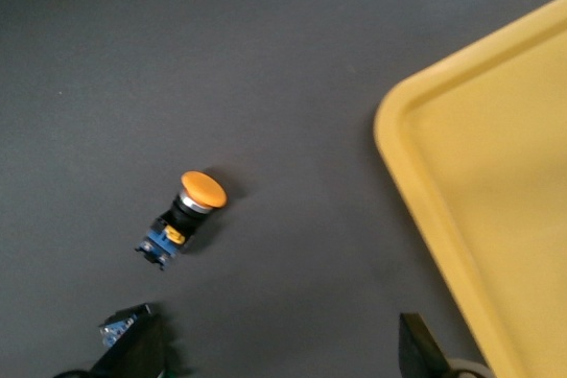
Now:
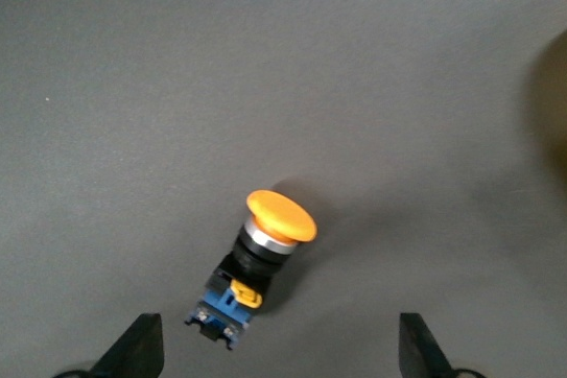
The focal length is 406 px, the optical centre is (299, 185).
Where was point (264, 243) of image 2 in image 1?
[190, 205]
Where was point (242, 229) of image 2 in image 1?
[177, 195]
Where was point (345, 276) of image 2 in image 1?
[245, 234]
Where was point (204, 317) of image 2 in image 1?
[147, 248]
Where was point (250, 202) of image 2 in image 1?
[183, 178]
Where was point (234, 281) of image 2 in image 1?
[168, 226]
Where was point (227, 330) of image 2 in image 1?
[161, 257]
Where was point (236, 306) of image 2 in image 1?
[168, 242]
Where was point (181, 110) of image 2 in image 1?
[148, 112]
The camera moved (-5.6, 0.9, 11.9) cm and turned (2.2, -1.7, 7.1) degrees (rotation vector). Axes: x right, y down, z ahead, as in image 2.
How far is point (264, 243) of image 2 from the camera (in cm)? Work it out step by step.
Match in image 1: (190, 205)
Lens distortion: small
Corrected for the turn = (190, 205) rotated by (-2.2, 1.7, -7.1) degrees = (207, 233)
Shift in x = 207 - 264 = -57 px
Pixels from centre = 207 - 299 = -92 px
Depth = (focal length * move right - pixels from centre * move ahead) / shift = (406 * (-5.6) - (-92) * 11.9) / (-57) = (-2273.6 - (-1094.8)) / (-57) = -1178.8 / (-57) = 20.7 cm
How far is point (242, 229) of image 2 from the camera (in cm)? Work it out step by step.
Match in image 1: (177, 195)
Lens distortion: small
Corrected for the turn = (177, 195) rotated by (-2.2, 1.7, -7.1) degrees = (193, 225)
Shift in x = 193 - 242 = -49 px
Pixels from centre = 193 - 299 = -106 px
Depth = (focal length * move right - pixels from centre * move ahead) / shift = (406 * (-5.6) - (-106) * 11.9) / (-49) = (-2273.6 - (-1261.4)) / (-49) = -1012.2 / (-49) = 20.7 cm
